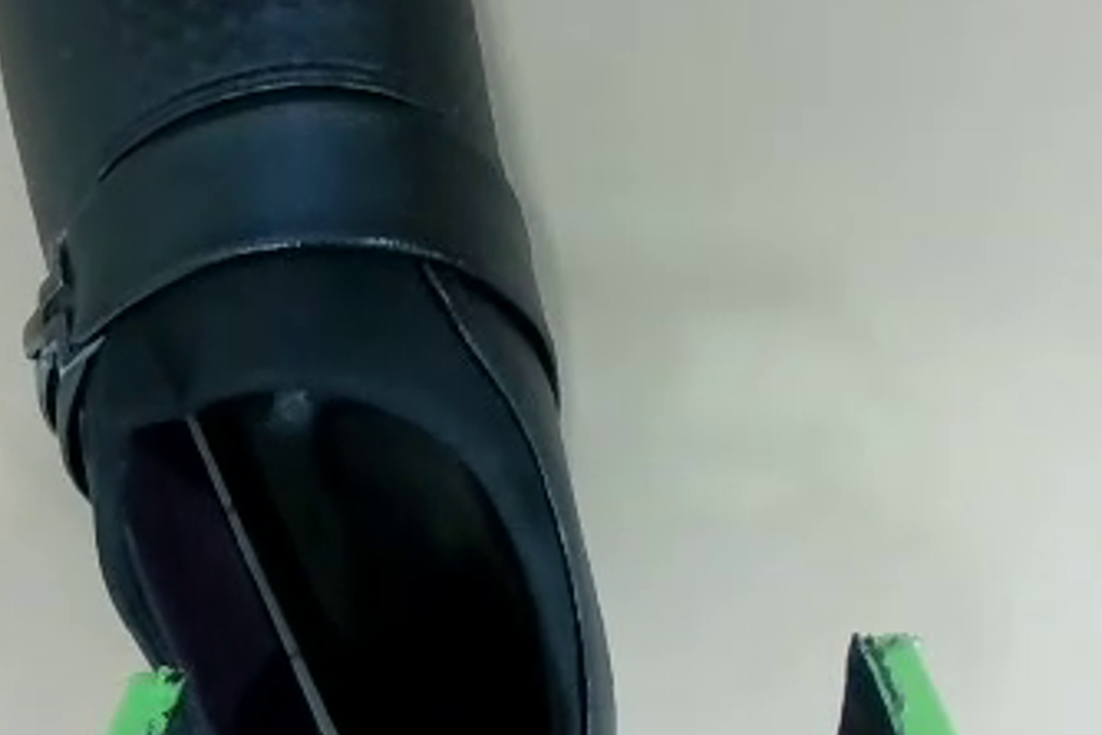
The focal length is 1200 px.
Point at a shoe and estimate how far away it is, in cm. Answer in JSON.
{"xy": [285, 265], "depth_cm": 14.4}
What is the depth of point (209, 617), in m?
0.17
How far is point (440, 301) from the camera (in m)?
0.15
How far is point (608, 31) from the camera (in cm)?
22.9
